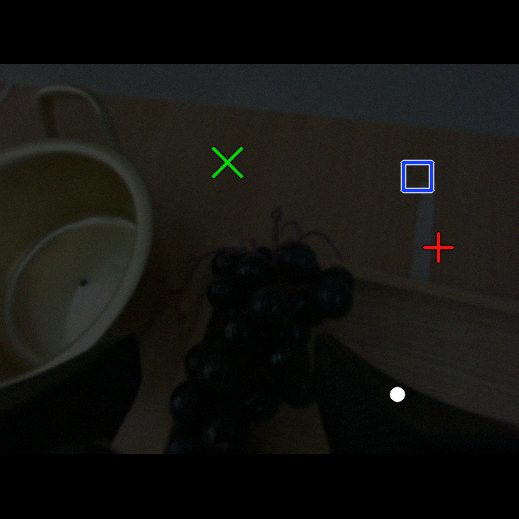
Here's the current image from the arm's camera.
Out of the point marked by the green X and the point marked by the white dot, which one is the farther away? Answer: the point marked by the green X
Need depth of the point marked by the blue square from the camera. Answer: 24.2 centimetres
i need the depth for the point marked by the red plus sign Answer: 21.7 centimetres
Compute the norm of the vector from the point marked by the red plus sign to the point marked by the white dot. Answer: 17.8 centimetres
